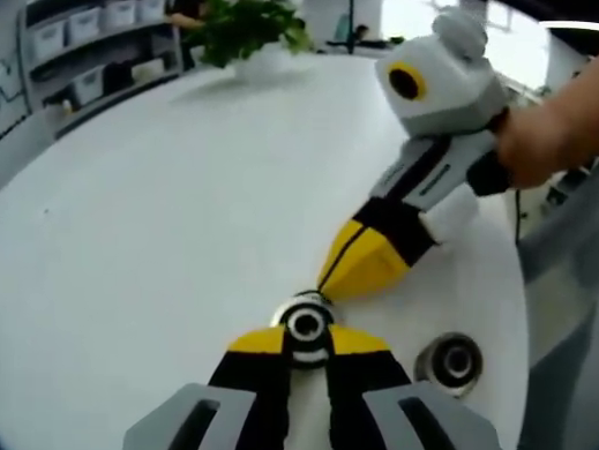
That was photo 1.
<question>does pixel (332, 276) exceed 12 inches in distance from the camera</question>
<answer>No</answer>
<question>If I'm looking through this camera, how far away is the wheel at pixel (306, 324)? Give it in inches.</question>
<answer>5.0 inches</answer>
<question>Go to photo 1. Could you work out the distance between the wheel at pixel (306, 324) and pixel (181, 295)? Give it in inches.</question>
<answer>3.7 inches</answer>
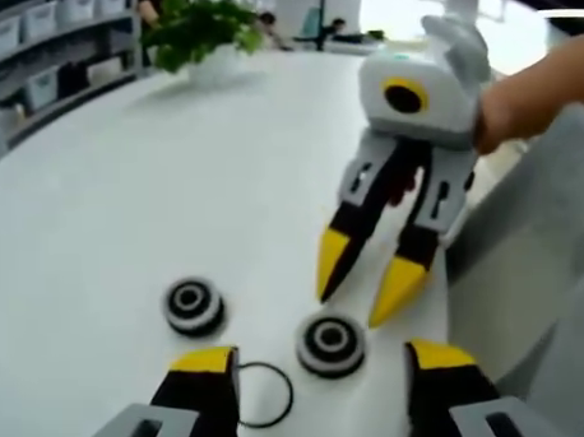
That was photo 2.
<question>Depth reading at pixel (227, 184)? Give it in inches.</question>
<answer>12.0 inches</answer>
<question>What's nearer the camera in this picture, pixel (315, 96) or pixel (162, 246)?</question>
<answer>Pixel (162, 246)</answer>
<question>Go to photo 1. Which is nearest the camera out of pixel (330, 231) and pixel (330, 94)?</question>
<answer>Pixel (330, 231)</answer>
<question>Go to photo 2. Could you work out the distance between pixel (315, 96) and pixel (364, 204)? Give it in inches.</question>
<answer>19.7 inches</answer>
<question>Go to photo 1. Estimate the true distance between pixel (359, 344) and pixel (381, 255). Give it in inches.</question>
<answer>1.8 inches</answer>
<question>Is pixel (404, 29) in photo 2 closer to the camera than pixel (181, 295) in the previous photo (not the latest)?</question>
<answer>No</answer>
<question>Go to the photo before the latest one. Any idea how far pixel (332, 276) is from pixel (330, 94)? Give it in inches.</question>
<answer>19.8 inches</answer>
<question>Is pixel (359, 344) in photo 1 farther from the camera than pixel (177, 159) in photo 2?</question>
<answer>No</answer>
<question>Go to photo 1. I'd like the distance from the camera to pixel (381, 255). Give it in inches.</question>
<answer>4.6 inches</answer>
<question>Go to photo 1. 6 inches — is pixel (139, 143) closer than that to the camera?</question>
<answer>No</answer>
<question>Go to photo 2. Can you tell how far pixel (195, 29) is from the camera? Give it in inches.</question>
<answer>21.4 inches</answer>
